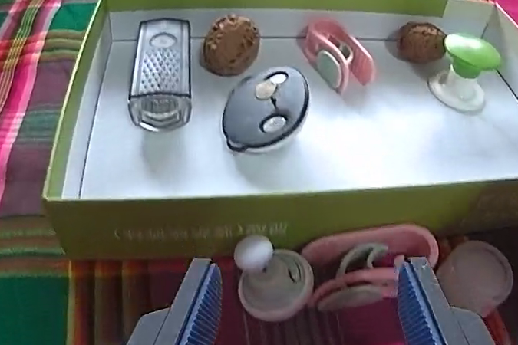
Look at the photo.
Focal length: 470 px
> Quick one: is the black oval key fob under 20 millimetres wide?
no
